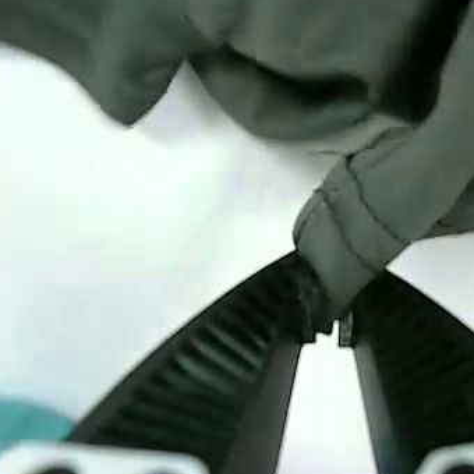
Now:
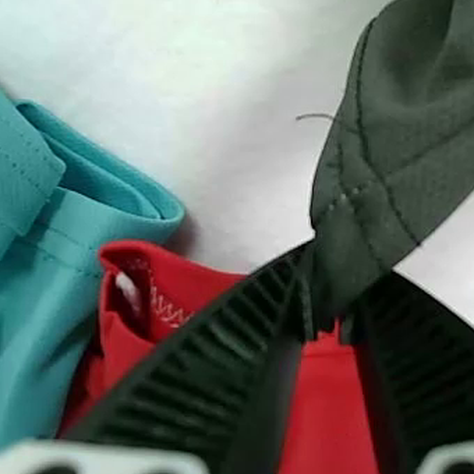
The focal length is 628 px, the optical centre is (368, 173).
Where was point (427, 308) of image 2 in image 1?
on the gripper
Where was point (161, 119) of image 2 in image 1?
hidden
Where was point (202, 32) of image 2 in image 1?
hidden
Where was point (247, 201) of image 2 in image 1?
[297, 445]
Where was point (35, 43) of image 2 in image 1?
hidden
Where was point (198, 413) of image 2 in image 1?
on the gripper
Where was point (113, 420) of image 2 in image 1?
on the gripper
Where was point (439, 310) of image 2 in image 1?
on the gripper
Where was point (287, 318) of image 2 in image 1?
on the gripper
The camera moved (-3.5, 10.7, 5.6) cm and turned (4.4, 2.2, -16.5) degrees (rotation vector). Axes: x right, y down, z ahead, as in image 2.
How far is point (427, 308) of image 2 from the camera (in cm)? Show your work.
Match in image 1: it moves with the camera, so can't triangulate
Depth by eye ≈ 11.1 cm
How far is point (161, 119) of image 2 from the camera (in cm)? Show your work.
Match in image 1: hidden, so can't triangulate
Depth by eye ≈ 18.2 cm
